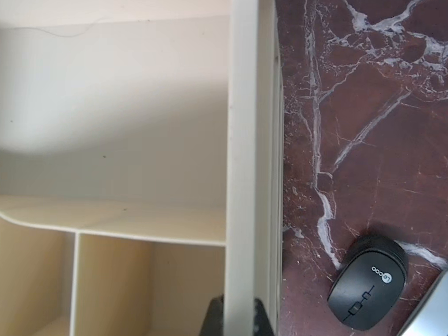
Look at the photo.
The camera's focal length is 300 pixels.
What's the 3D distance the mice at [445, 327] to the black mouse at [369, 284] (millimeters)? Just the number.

82

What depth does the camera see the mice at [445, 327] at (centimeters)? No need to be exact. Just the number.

30

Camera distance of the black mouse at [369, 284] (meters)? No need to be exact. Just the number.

0.31

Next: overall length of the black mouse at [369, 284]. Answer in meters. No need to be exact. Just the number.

0.10

